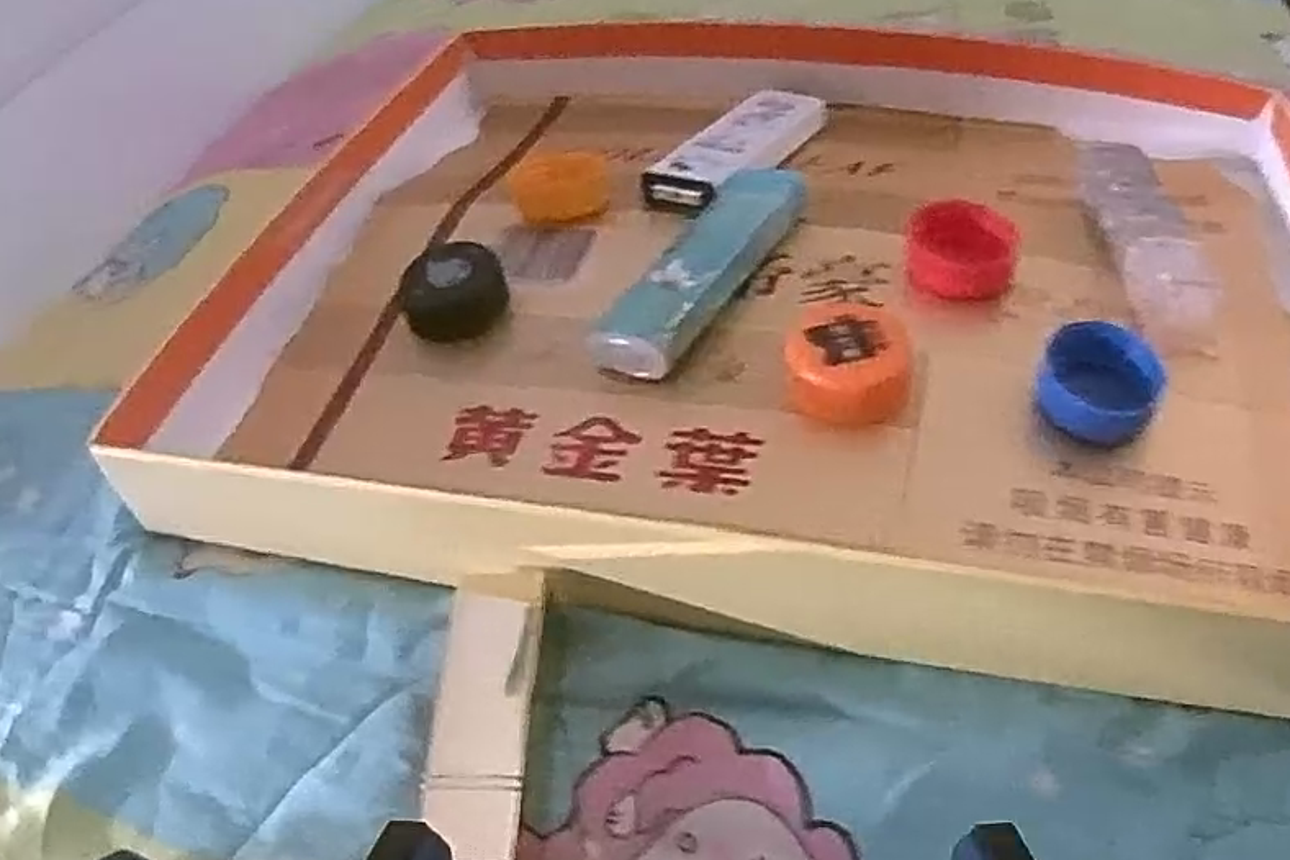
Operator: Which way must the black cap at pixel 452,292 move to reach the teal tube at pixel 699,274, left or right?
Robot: right
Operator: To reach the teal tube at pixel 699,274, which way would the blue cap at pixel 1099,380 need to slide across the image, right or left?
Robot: left
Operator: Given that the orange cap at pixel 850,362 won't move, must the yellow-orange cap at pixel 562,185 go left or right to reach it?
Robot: right
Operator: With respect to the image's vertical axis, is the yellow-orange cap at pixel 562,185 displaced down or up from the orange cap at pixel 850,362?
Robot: up
